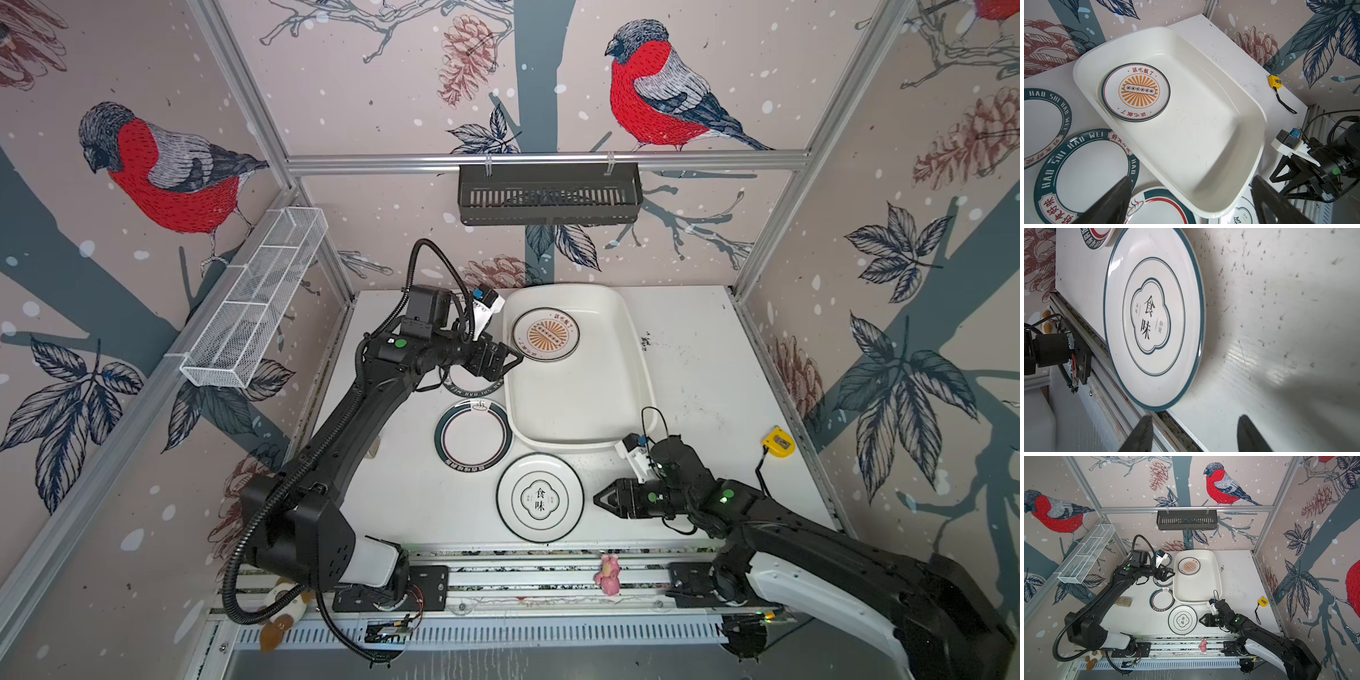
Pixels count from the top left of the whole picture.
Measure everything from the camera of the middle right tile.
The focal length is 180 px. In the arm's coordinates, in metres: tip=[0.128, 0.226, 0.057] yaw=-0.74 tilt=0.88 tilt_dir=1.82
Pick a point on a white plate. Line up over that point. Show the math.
White plate: at (1153, 309)
Spot straight below the gripper: (1242, 397)
Gap right in the image ≈ -0.097 m
Gap up in the image ≈ 0.059 m
Image right, in the arm's axes = (cos(yaw), sin(yaw)) = (cos(-0.74), sin(-0.74)) = (0.738, -0.674)
Image up, in the arm's axes = (-sin(yaw), cos(yaw)) = (0.674, 0.738)
Move = gap right * image right + gap up * image up = -0.097 * (0.738, -0.674) + 0.059 * (0.674, 0.738) = (-0.032, 0.109) m
Goal = tip + move = (0.128, 0.226) + (-0.032, 0.109) = (0.096, 0.335) m
Length of the move = sqrt((-0.032)^2 + 0.109^2) = 0.114 m
Lined up before moving (within 0.02 m)? 0.114 >= 0.02, so no
